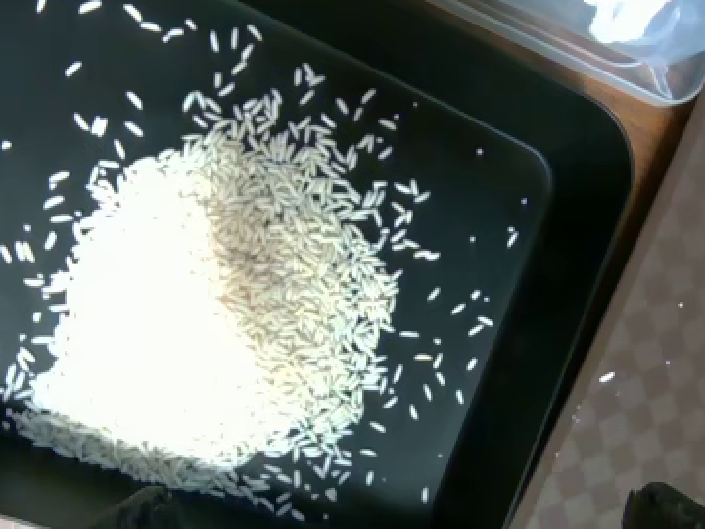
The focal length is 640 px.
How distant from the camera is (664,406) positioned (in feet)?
0.849

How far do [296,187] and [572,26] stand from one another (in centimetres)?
12.4

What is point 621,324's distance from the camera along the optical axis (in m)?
0.256

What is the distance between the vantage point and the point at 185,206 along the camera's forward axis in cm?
22.6

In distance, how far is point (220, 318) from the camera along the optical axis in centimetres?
22.7

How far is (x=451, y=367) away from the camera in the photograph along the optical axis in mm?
243

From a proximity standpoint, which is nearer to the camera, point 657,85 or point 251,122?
point 251,122

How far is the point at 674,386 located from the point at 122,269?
0.224 meters

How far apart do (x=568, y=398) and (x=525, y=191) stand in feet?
0.281

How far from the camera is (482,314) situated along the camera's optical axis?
0.245 m

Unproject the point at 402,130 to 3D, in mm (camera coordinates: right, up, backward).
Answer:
(19, 50, -241)

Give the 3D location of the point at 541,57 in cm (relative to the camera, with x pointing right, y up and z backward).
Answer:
(7.6, 8.3, -25.3)

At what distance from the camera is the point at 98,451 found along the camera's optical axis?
0.720 ft

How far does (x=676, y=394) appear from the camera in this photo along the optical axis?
0.854 feet

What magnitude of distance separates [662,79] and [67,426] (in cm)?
26.1

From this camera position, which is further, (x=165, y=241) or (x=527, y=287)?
(x=527, y=287)

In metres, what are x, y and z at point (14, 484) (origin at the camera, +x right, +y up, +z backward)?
(-0.104, -0.068, -0.200)

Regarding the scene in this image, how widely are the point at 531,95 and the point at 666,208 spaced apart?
0.088 meters

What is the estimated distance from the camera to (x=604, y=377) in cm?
25.4

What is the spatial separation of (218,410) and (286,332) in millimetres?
36
